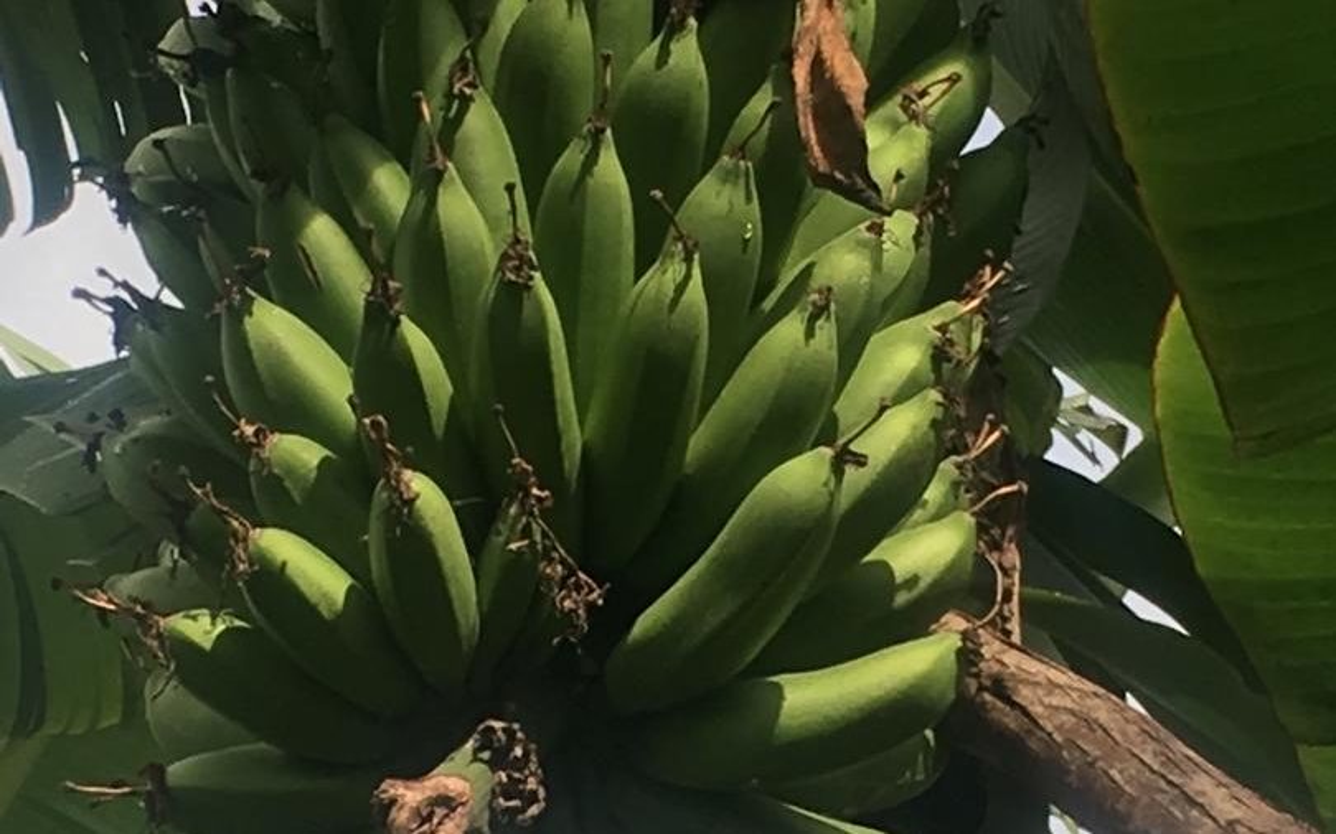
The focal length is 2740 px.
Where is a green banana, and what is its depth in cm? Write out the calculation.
Pixel: (588, 244)
Opposite edges: (584, 412), (604, 66)
Span in the image = √((604 - 584)² + (412 - 66)²) = 347 px
Physical span ≈ 13.2 cm
Distance from the camera = focal length · physical span / span in the image = 2740 · 13.2 / 347 = 104.2 cm
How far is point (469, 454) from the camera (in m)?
1.03
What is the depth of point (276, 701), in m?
1.01
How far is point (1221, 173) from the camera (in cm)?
100.3
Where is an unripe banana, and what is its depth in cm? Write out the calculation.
Pixel: (644, 406)
Opposite edges: (604, 571), (686, 238)
Span in the image = √((686 - 604)² + (571 - 238)²) = 343 px
Physical span ≈ 12.8 cm
Distance from the camera = focal length · physical span / span in the image = 2740 · 12.8 / 343 = 102.3 cm
